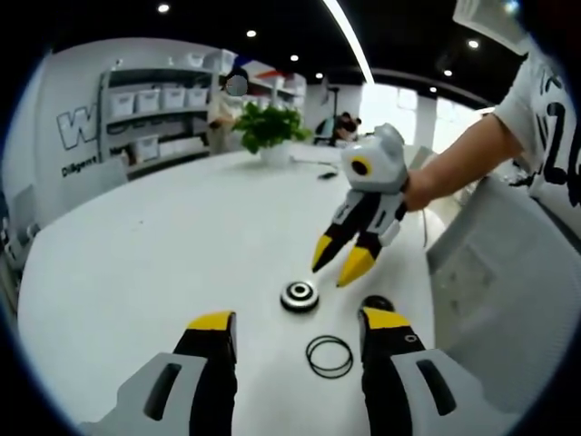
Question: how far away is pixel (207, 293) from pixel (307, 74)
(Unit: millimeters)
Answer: 5348

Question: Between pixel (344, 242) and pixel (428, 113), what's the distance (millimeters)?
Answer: 5220

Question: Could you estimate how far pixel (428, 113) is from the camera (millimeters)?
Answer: 3352

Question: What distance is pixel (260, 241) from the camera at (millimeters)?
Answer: 324

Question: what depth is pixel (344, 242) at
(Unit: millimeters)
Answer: 252

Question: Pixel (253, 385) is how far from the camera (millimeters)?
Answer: 121

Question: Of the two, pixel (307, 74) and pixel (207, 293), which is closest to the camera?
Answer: pixel (207, 293)

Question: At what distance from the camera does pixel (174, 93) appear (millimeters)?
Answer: 1442

